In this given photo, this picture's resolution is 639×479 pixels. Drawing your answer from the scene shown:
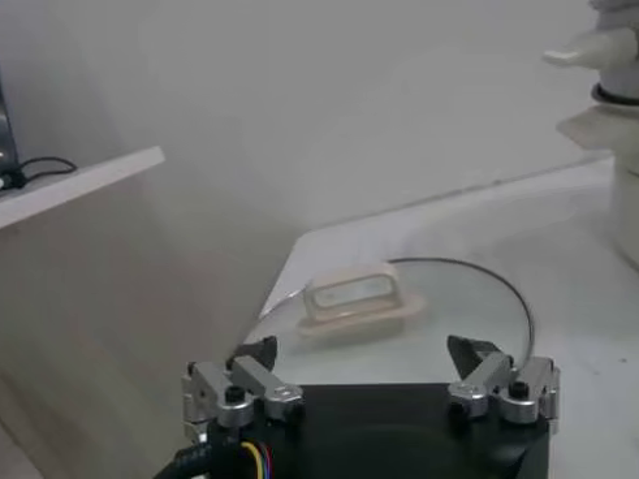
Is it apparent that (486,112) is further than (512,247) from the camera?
Yes

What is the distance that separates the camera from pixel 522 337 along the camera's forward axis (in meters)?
0.327

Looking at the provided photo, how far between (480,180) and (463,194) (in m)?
0.034

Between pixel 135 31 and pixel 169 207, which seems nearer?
pixel 135 31

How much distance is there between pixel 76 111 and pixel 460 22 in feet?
1.957

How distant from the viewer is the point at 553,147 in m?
0.616

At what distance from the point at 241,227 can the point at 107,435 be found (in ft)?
2.044

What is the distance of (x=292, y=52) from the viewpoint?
61.7 cm

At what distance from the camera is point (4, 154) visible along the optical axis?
0.585 meters

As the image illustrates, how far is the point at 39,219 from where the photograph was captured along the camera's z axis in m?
0.778

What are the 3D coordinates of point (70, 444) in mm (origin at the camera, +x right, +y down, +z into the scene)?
(-570, 471, 998)

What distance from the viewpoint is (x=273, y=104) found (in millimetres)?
650

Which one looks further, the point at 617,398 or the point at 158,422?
the point at 158,422

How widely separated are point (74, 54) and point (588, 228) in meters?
0.744

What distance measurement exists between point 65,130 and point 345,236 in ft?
1.591

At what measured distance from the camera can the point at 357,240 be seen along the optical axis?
0.621 m

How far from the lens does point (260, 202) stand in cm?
71.2

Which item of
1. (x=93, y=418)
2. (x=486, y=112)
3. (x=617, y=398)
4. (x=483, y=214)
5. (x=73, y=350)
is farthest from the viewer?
(x=93, y=418)

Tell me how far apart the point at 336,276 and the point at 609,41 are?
26.6 centimetres

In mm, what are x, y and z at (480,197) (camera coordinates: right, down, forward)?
(239, -62, 621)

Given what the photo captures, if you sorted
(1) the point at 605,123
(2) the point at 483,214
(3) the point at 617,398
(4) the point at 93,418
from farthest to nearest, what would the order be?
(4) the point at 93,418
(2) the point at 483,214
(1) the point at 605,123
(3) the point at 617,398

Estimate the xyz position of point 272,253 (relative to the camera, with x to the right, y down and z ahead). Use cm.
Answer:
(-8.0, 2.4, 74.6)

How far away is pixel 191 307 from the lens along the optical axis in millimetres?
810
